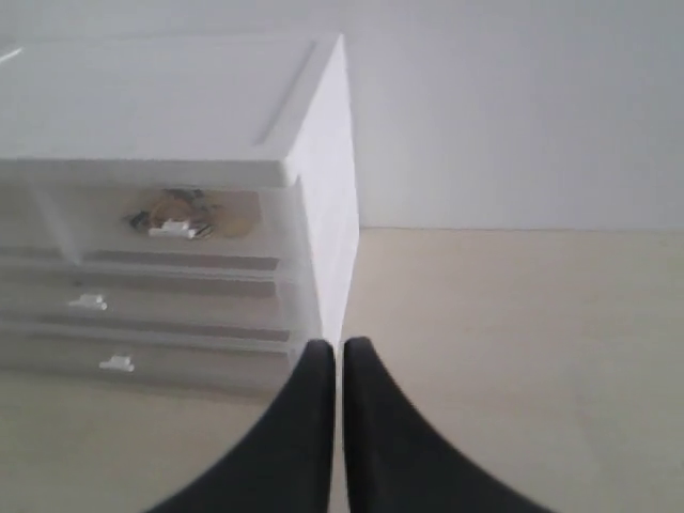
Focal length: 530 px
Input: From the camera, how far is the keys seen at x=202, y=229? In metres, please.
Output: Roughly 0.377 meters
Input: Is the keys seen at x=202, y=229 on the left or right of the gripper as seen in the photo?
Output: Left
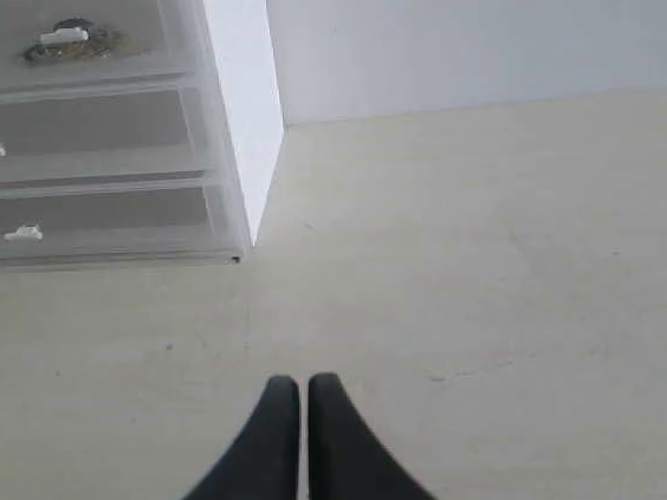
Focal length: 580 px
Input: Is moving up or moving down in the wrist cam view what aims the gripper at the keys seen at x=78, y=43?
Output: Up
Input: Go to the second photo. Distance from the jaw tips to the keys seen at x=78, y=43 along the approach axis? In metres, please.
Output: Roughly 0.323 meters
